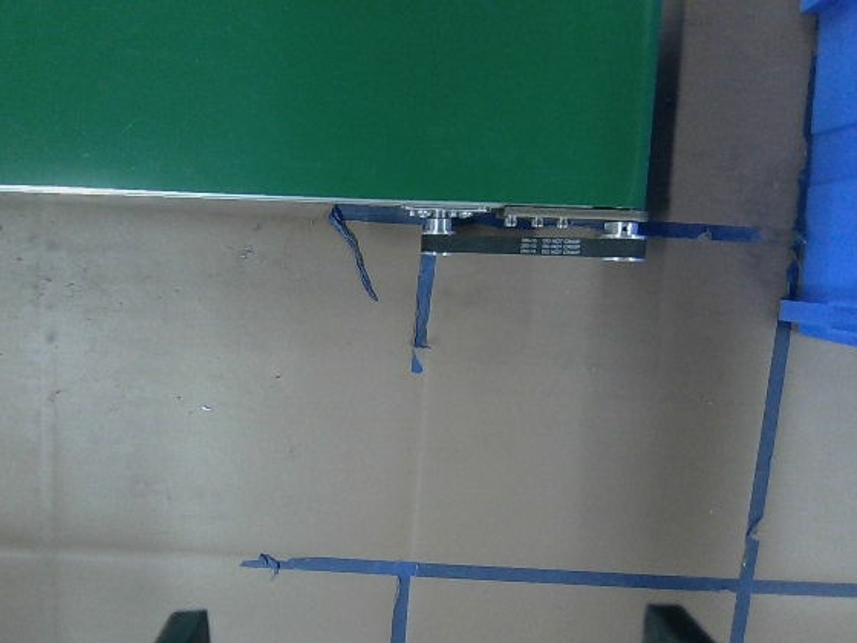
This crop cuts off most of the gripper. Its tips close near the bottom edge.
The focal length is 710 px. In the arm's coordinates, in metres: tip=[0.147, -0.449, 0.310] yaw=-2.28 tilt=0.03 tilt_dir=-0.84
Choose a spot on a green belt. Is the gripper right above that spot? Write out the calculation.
Green belt: at (262, 92)
Where the gripper would land: (388, 413)
Error right in the image ≈ -0.065 m
Error up in the image ≈ 0.188 m
Image right, in the arm's axes = (cos(yaw), sin(yaw)) = (cos(-2.28), sin(-2.28)) = (-0.651, -0.759)
Image up, in the arm's axes = (-sin(yaw), cos(yaw)) = (0.759, -0.651)
Move = error right × image right + error up × image up = -0.065 × (-0.651, -0.759) + 0.188 × (0.759, -0.651) = (0.185, -0.073) m
Goal = tip + move = (0.147, -0.449) + (0.185, -0.073) = (0.332, -0.522) m
Distance to move = √(0.185² + (-0.073)²) = 0.199 m
Lined up (within 0.02 m)? 0.199 ≥ 0.02, so no
